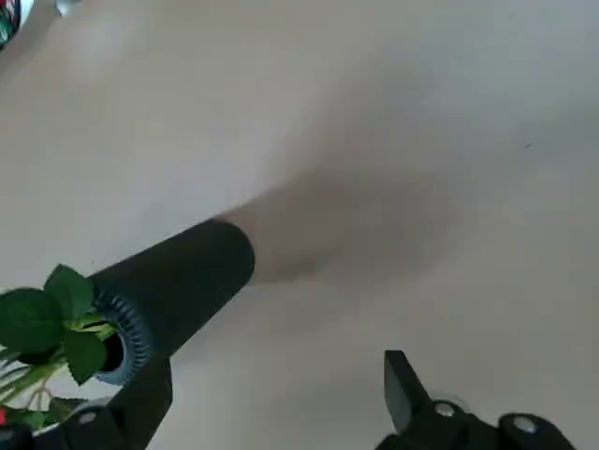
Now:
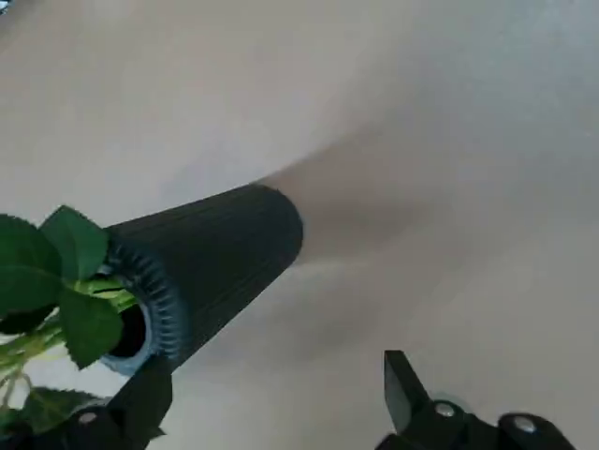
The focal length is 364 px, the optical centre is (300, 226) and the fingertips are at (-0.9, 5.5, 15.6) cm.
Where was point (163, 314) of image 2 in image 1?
[135, 341]
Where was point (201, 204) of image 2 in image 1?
[166, 245]
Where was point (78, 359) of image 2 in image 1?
[77, 379]
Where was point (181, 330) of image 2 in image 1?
[148, 351]
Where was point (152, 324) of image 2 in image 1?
[127, 348]
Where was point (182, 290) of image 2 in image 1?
[150, 321]
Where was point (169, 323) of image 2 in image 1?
[140, 347]
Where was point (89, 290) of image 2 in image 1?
[81, 325]
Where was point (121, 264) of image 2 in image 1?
[104, 306]
